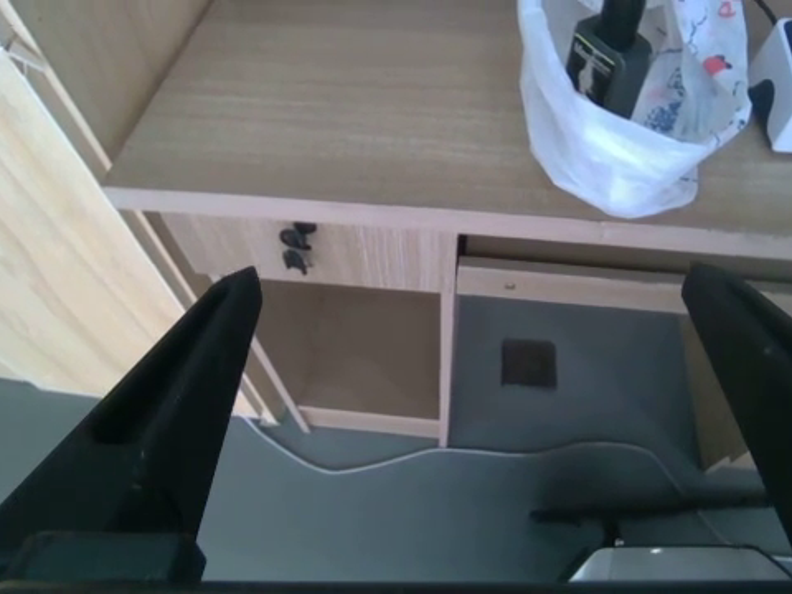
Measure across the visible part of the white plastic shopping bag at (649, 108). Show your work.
Physical size ≈ 17.6 cm
Opposite edges: (525, 108), (749, 108)
Size in the image = 749 - 525 = 224 px
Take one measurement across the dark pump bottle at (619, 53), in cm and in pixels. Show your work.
Physical size ≈ 6.3 cm
Opposite edges: (573, 38), (649, 64)
Size in the image = √((649 - 573)² + (64 - 38)²) = 80 px
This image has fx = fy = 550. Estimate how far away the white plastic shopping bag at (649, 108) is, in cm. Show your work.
Distance from the camera = focal length · physical size / size in the image = 550 · 17.6 / 224 = 43.2 cm
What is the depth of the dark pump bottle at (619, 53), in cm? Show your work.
Distance from the camera = focal length · physical size / size in the image = 550 · 6.3 / 80 = 43.3 cm
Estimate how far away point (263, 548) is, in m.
0.993
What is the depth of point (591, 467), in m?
1.066
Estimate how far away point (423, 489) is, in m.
1.048
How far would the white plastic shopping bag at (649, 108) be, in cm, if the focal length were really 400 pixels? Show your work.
Distance from the camera = focal length · physical size / size in the image = 400 · 17.6 / 224 = 31.4 cm
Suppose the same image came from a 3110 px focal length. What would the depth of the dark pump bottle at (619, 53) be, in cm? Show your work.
Distance from the camera = focal length · physical size / size in the image = 3110 · 6.3 / 80 = 244.9 cm
